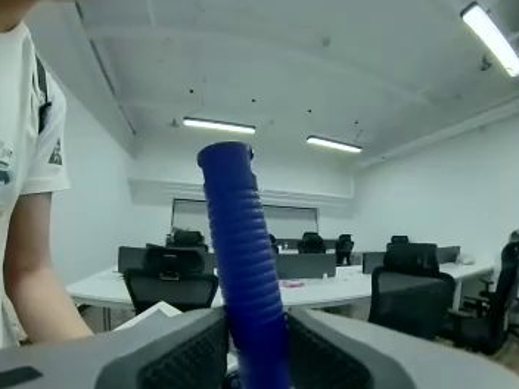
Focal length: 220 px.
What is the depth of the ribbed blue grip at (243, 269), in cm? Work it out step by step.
Physical size ≈ 2.7 cm
Opposite edges: (218, 274), (275, 264)
Size in the image = √((275 − 218)² + (274 − 264)²) = 58 px
Distance = focal length × physical size / size in the image = 220 × 2.7 / 58 = 10.2 cm
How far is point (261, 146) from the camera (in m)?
5.110
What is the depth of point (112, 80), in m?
3.255
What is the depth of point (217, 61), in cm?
303.0
